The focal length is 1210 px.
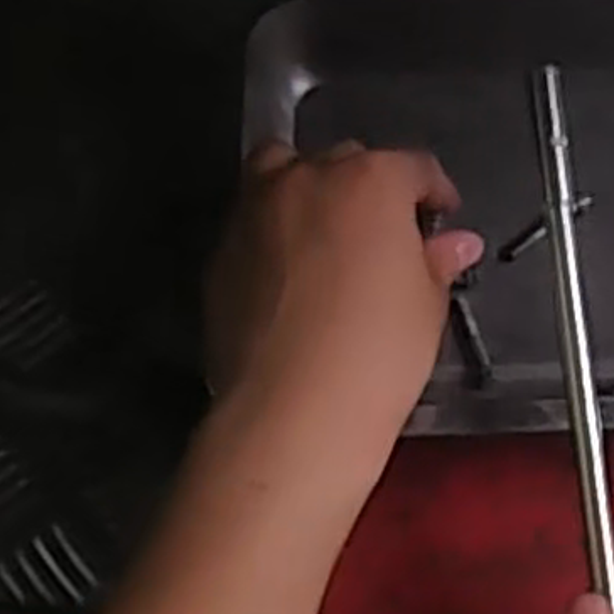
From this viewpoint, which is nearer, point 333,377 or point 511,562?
point 333,377

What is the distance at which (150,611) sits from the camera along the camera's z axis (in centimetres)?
34.5

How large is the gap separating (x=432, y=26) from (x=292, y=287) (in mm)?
201

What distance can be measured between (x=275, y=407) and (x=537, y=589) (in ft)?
0.440

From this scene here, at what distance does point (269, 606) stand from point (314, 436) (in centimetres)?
5.2

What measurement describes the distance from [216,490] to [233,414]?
24 millimetres

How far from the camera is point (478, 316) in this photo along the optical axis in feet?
1.572

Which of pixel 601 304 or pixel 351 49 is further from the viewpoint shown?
pixel 351 49

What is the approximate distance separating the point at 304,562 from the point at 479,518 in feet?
0.356

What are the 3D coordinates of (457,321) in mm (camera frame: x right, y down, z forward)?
(60, 6, 477)

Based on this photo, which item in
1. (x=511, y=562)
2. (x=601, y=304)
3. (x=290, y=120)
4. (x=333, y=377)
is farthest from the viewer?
(x=290, y=120)

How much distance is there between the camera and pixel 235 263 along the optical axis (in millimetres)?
413

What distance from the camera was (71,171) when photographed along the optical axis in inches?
21.66

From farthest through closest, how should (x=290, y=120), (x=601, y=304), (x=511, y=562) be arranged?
(x=290, y=120) → (x=601, y=304) → (x=511, y=562)

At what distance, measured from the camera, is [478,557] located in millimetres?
440

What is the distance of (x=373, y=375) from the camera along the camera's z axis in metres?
0.378

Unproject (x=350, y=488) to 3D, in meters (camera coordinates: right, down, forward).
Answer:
(0.013, 0.055, 0.368)

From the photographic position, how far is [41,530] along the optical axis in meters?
0.460

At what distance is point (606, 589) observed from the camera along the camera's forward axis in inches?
14.41

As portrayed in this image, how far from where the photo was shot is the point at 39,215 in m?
0.531

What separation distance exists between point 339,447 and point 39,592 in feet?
0.490

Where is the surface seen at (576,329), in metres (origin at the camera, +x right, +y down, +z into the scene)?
(0.086, 0.007, 0.382)

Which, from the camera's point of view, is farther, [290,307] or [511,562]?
[511,562]
